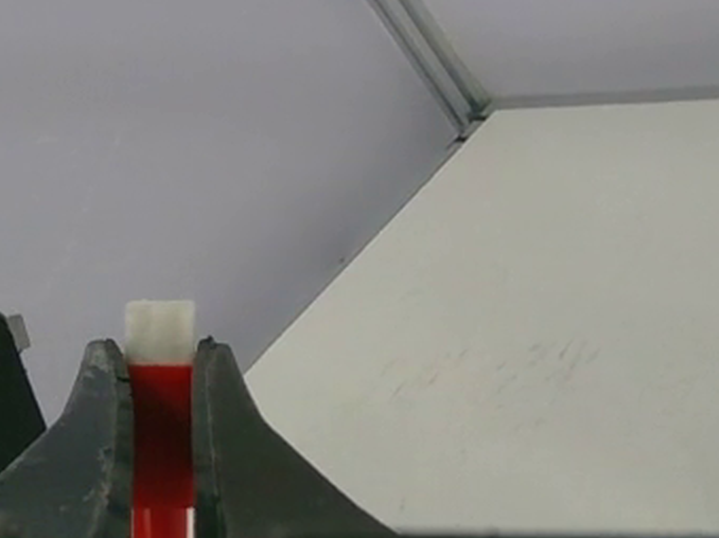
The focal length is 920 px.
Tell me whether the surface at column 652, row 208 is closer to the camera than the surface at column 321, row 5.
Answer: yes
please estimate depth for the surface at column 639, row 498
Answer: 45.0 centimetres
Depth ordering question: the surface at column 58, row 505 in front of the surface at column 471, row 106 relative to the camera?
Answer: yes
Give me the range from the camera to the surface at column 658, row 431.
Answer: 47.3 centimetres
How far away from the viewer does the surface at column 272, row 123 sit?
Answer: 80.8 centimetres
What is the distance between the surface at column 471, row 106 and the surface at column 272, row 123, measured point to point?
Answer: 19.4 centimetres
